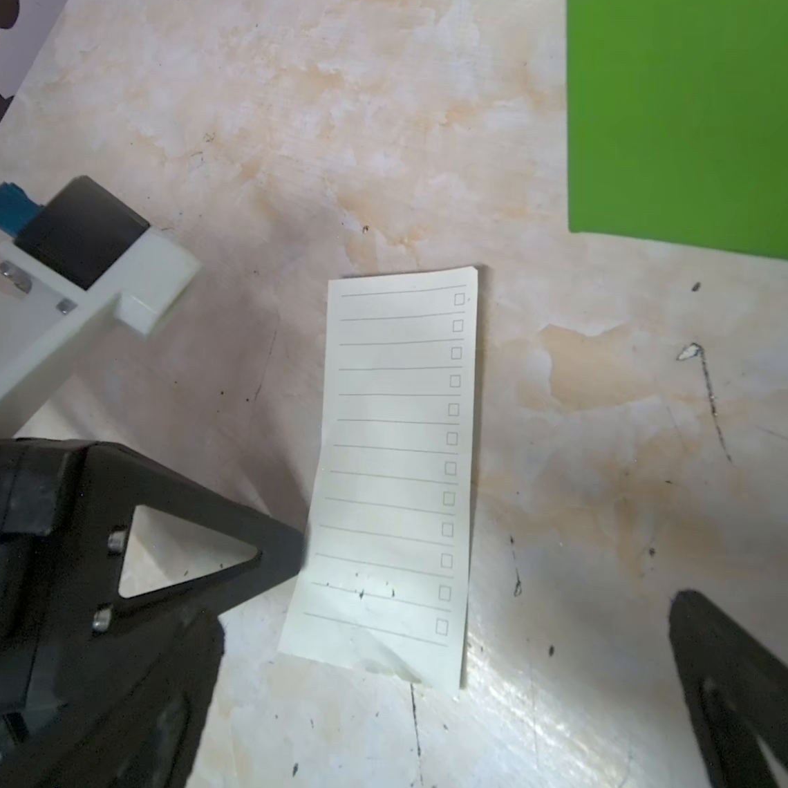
Distance from the jaw tips to the paper seen at 374,615 along the approach axis (centimeters)? Round it.
5 centimeters

Does the direction the gripper faces take it within 3 centimeters of the paper seen at 374,615?
(1) Yes (2) No
(2) No

